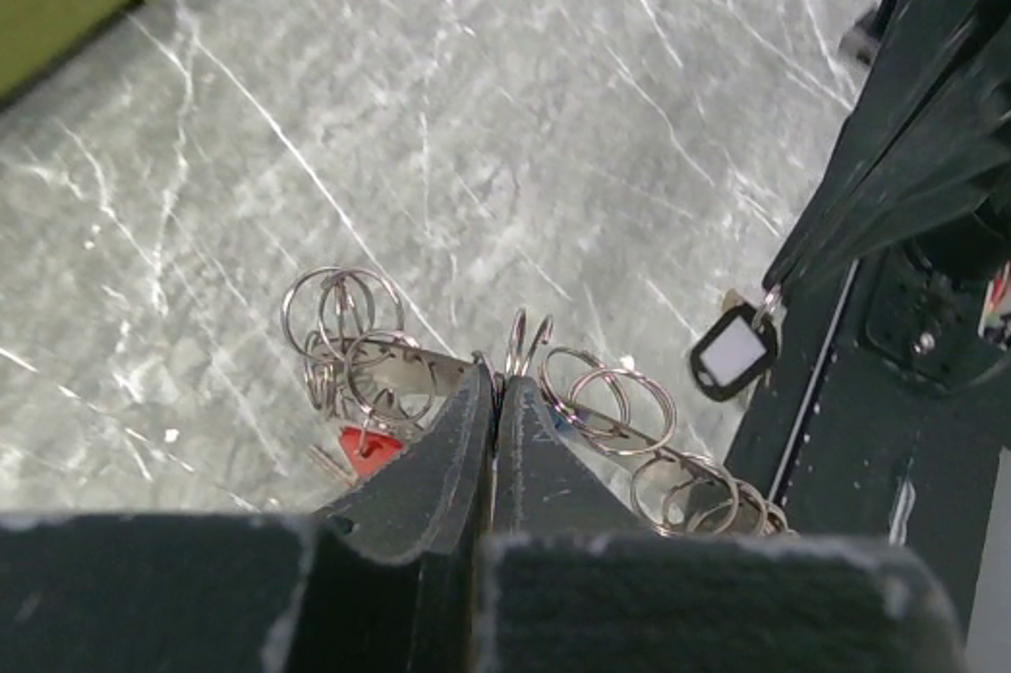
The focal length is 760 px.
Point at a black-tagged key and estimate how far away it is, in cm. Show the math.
Position in the image: (735, 349)
Opposite edges: (709, 330), (762, 375)
Span in pixels = √((762 − 709)² + (375 − 330)²) = 70 px
True span ≈ 2.2 cm
Distance = focal length × true span / span in pixels = 760 × 2.2 / 70 = 23.9 cm
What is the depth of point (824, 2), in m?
0.62
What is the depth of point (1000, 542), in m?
0.42
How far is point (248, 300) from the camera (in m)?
0.41
